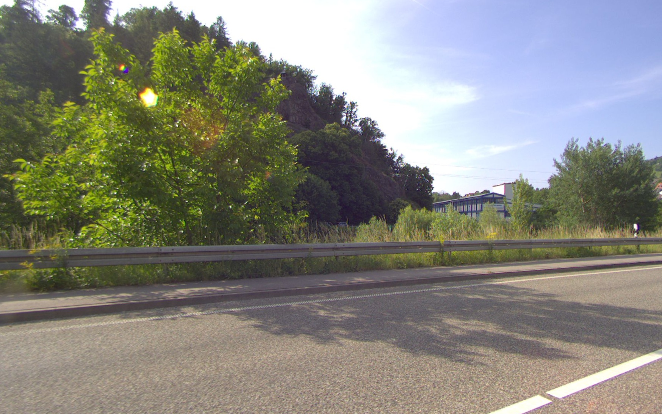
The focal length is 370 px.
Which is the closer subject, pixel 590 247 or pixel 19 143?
pixel 590 247

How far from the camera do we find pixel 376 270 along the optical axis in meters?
8.51

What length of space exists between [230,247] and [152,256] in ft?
6.26

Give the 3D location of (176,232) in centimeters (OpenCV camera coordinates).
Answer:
(-348, 55, 832)

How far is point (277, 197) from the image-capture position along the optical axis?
9335 mm

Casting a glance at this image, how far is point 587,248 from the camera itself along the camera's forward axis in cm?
1488

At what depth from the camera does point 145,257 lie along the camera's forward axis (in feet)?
22.9

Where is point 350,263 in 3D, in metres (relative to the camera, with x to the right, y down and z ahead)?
(0.48, 1.37, 9.36)

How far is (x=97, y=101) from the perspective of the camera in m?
7.21

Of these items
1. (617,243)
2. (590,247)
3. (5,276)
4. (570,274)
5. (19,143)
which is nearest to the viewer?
(5,276)

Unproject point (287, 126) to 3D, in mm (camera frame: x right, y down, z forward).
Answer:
(-996, -1759, 8463)

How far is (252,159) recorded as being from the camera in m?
9.87

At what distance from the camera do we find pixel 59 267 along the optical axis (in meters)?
6.26

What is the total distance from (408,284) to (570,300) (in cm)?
277

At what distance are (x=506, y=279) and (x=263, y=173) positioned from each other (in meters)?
6.61

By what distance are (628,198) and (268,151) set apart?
178 feet

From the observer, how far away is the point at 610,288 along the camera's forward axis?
7.72 meters

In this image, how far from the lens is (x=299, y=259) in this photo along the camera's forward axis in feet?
29.2

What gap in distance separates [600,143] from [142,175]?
54.6 m

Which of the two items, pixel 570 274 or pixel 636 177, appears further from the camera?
pixel 636 177

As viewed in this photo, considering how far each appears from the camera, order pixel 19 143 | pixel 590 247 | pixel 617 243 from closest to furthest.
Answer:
pixel 590 247, pixel 617 243, pixel 19 143

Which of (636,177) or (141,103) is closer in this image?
(141,103)

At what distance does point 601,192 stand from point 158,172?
51713 millimetres
